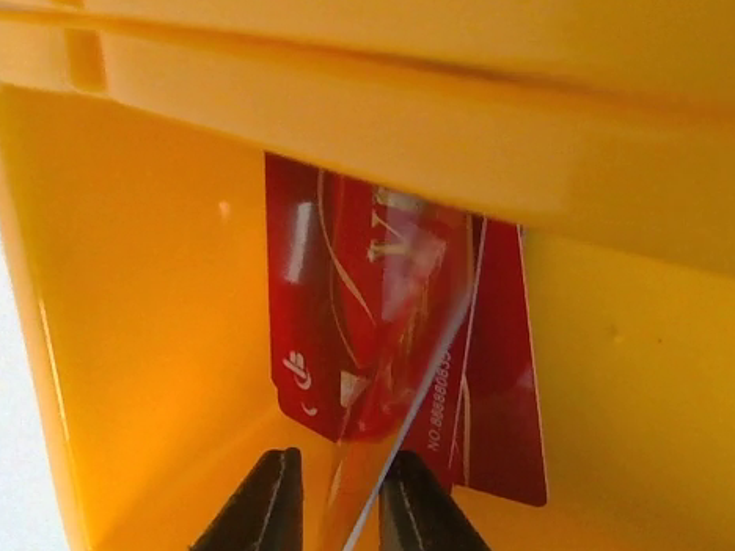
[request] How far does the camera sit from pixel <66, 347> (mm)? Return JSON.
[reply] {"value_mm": 110}
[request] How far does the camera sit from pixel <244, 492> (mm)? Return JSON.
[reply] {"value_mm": 77}
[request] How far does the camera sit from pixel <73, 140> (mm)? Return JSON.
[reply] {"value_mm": 97}
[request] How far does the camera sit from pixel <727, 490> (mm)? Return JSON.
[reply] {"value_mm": 127}
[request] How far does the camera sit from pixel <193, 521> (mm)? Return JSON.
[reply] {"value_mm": 138}
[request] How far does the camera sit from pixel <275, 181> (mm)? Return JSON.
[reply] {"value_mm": 132}
